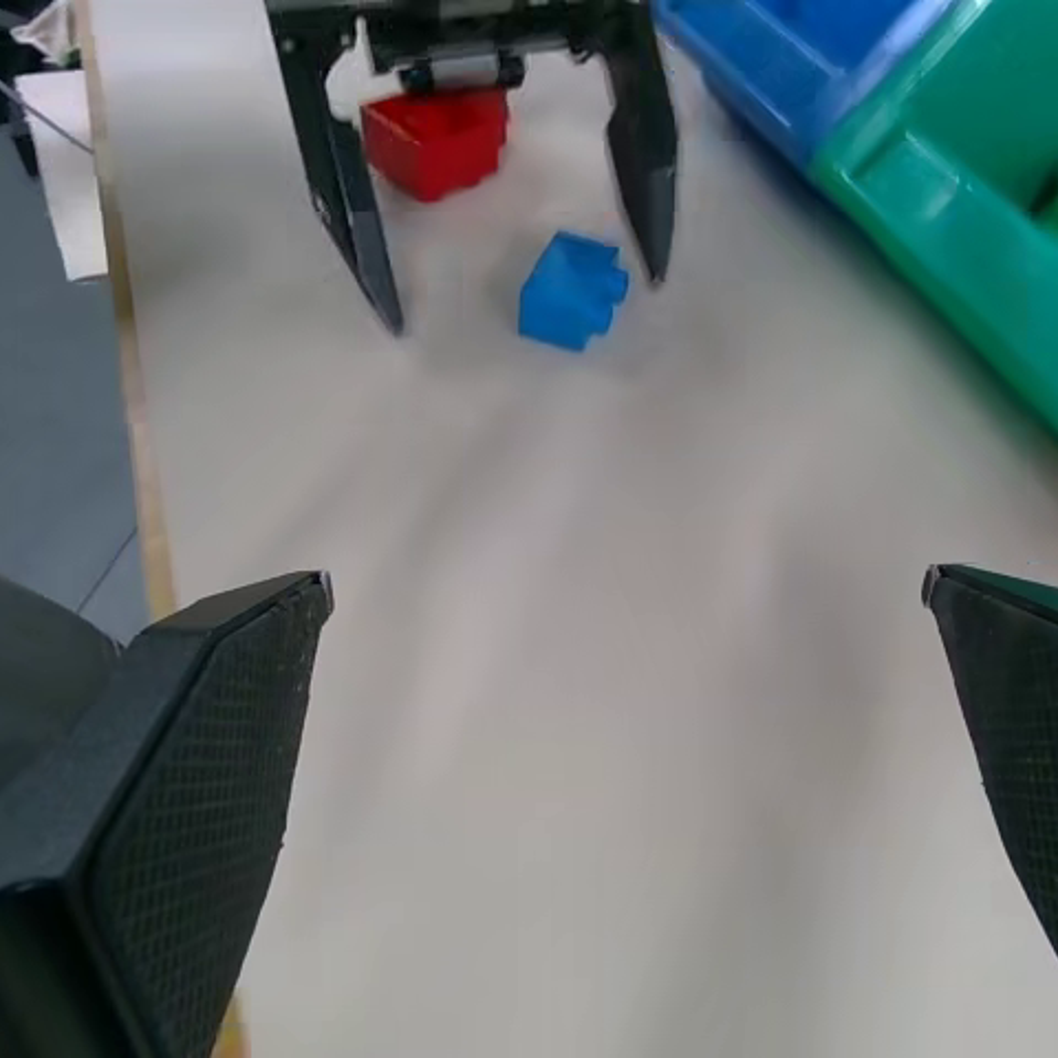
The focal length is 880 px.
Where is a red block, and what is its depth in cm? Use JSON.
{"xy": [435, 144], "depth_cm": 26.1}
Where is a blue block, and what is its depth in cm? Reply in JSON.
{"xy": [571, 292], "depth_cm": 23.1}
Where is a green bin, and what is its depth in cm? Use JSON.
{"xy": [940, 164], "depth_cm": 23.3}
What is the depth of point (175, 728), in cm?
6.5
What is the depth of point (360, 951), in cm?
14.0
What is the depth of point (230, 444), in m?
0.21
